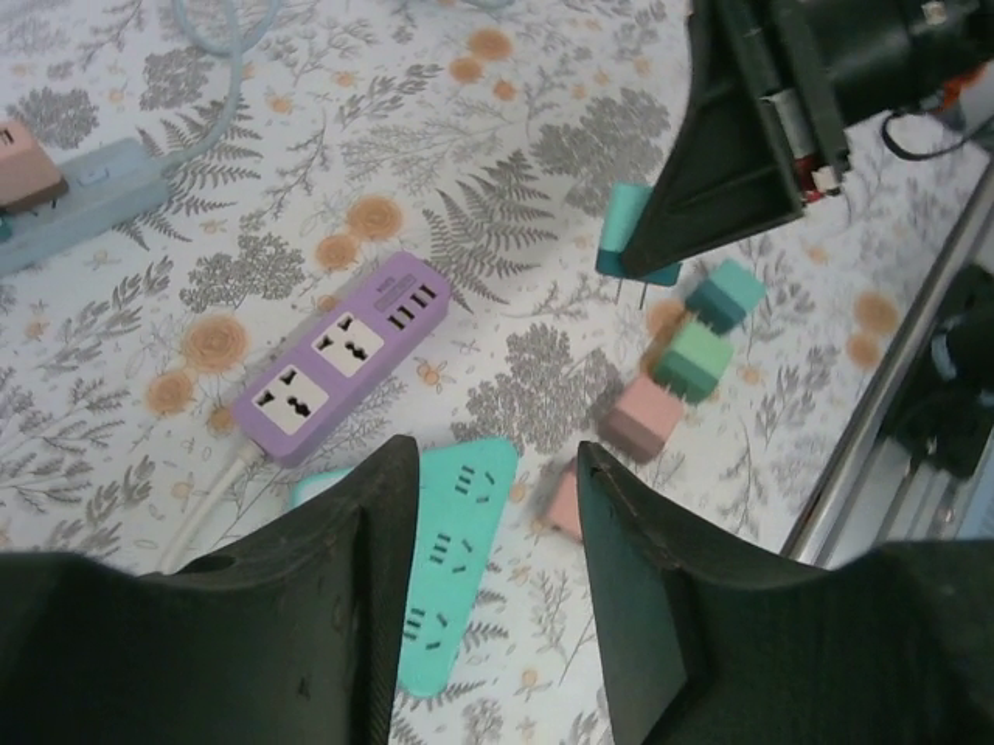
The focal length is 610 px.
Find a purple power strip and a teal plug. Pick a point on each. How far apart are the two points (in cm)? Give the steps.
Purple power strip: pixel (291, 407), depth ≈ 36.5 cm
Teal plug: pixel (691, 365), depth ≈ 42.0 cm
Offset across the image ≈ 26.0 cm
Depth offset = 42.0 − 36.5 = 5.5 cm
Distance = √(offset across the image² + depth offset²) = √(26.0² + 5.5²) = 26.6 cm
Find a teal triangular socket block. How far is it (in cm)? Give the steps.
Location: (468, 477)
Opposite edges: (445, 688), (471, 442)
Apparent size = √((471 − 445)² + (688 − 442)²) = 247 px
Actual size ≈ 13.4 cm
Depth = focal length × actual size / apparent size = 610 × 13.4 / 247 = 33.1 cm
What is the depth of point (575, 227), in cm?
48.2
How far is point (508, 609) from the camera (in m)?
0.369
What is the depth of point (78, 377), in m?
0.383
